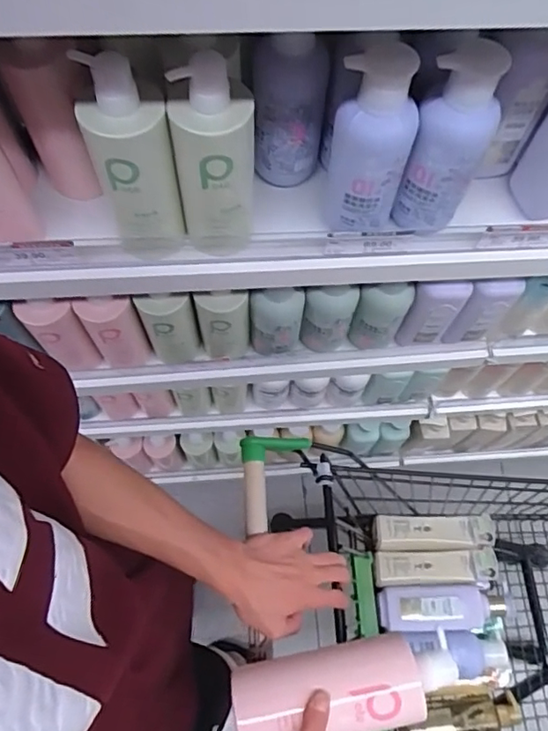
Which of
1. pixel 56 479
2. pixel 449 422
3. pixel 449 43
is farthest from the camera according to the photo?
pixel 449 422

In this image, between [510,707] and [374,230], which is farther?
[510,707]

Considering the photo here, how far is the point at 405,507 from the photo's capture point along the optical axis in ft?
3.536

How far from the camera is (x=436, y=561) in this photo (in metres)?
1.013

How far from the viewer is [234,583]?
55.9 cm

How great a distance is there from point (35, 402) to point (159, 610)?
271 mm

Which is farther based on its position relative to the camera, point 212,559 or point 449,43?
point 212,559

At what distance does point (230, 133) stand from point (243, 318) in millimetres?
339

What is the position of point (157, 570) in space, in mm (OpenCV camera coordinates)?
(-123, 215, 564)

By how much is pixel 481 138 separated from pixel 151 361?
0.577m

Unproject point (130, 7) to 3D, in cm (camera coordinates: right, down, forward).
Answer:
(-8.7, -21.7, 32.6)

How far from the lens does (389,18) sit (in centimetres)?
34.8

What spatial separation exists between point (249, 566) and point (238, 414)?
2.053ft

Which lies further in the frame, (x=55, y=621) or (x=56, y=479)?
(x=56, y=479)

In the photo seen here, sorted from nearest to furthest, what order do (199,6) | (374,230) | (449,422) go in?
1. (199,6)
2. (374,230)
3. (449,422)

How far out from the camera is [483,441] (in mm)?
1380

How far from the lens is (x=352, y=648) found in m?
0.535

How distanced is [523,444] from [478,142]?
1134mm

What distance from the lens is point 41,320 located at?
0.733 metres

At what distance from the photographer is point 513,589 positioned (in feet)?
3.525

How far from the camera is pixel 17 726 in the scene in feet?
0.904

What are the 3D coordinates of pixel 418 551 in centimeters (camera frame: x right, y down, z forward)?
(27.8, 35.8, 103.1)

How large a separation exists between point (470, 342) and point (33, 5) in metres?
0.779
